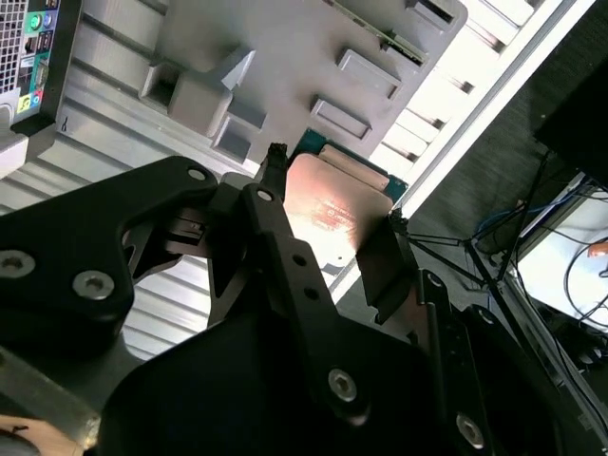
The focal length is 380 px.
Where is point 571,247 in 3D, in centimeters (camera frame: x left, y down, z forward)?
(-93.6, 7.4, 129.8)

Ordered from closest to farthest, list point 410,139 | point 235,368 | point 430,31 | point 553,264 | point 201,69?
point 235,368
point 430,31
point 201,69
point 410,139
point 553,264

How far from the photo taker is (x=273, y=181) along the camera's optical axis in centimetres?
12.3

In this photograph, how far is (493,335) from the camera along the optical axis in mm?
103

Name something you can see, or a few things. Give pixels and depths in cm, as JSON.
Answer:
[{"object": "cpu", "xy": [332, 215], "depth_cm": 14.7}]

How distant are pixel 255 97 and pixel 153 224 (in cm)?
28.0

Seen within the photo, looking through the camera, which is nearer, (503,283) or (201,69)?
(201,69)

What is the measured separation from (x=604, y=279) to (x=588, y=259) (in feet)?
0.453

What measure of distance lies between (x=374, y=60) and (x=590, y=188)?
1.103 metres

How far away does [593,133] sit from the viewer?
3.374 feet

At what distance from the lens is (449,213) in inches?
55.46

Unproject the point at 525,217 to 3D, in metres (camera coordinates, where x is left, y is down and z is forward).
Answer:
(-0.694, -0.029, 1.162)

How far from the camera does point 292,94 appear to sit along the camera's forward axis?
0.342 metres

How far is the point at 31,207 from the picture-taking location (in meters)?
0.070

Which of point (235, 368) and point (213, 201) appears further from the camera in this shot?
point (213, 201)

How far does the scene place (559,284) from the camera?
1.395 metres

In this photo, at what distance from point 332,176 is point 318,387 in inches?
3.54

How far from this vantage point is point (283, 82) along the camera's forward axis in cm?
33.7
